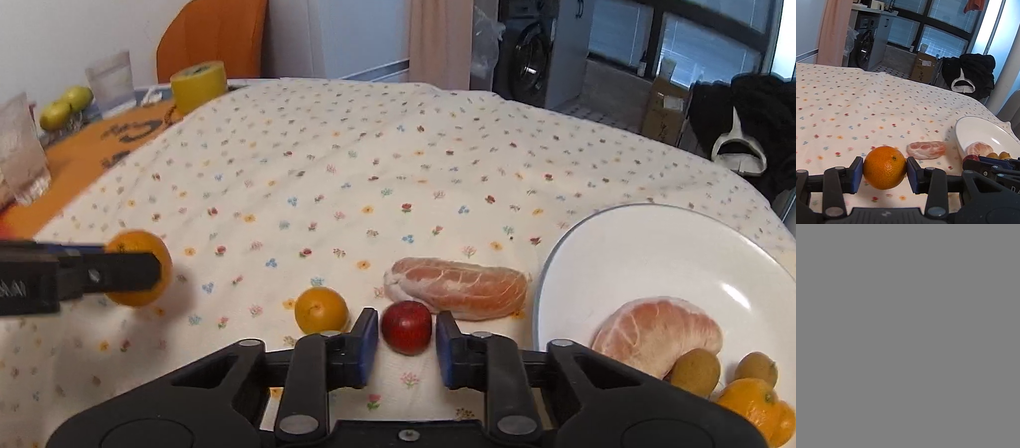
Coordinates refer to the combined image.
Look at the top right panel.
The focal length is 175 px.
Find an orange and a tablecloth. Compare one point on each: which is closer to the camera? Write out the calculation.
Orange: at (884, 167), depth: about 13.5 cm
Tablecloth: at (831, 108), depth: about 31.0 cm
Compare the depths: 13.5 < 31.0
Answer: orange
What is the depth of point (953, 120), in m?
0.381
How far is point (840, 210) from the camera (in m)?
0.061
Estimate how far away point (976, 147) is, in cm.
28.5
